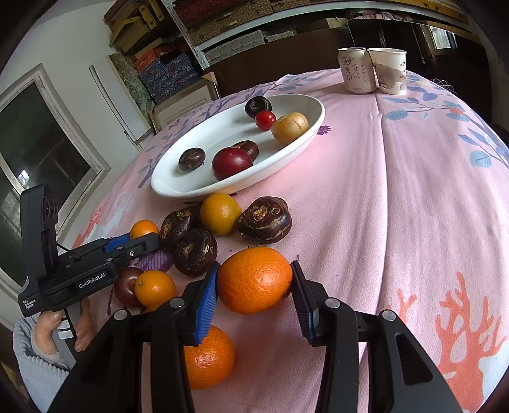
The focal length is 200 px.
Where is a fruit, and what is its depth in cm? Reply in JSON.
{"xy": [255, 277], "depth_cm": 9.4}
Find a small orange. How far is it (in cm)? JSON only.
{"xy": [154, 287], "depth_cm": 13.3}
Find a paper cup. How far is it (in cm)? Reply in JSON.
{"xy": [387, 78], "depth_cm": 21.1}
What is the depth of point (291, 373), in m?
0.085
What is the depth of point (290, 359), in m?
0.091
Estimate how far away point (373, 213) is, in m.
0.129
